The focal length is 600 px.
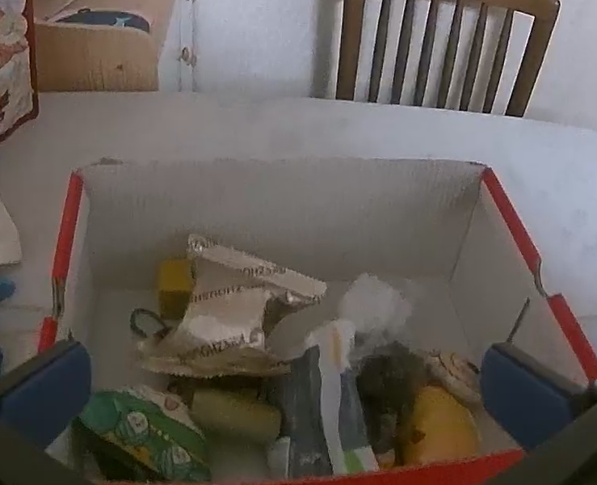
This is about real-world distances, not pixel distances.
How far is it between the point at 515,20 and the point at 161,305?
1052mm

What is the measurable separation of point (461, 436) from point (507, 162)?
1.198 feet

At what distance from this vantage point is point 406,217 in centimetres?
41.7

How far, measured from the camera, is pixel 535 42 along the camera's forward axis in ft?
3.65

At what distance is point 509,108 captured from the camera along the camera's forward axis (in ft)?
4.03

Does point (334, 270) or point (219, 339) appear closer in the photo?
point (219, 339)

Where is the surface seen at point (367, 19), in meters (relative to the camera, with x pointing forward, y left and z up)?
(1.129, -0.138, 0.437)

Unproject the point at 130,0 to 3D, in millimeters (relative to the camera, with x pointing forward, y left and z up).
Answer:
(768, 234, 334)

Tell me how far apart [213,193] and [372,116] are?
30.4 centimetres

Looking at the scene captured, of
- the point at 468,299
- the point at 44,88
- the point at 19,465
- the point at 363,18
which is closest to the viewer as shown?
the point at 19,465

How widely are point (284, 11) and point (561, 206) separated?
0.84m

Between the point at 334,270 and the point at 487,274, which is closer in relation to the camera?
the point at 487,274

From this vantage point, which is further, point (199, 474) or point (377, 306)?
point (377, 306)

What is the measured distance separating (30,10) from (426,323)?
44.3 centimetres

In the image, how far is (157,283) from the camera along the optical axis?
15.48 inches

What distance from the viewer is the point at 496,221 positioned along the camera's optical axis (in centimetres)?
37.9

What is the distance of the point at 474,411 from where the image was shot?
0.36 meters

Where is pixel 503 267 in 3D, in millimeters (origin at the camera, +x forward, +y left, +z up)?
(373, -132, -17)

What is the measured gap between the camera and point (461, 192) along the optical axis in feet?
1.33

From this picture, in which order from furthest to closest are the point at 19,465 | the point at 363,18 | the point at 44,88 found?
the point at 363,18 > the point at 44,88 > the point at 19,465

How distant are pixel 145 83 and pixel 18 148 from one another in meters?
0.17

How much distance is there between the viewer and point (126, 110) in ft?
1.98

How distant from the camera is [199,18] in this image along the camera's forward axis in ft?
3.93
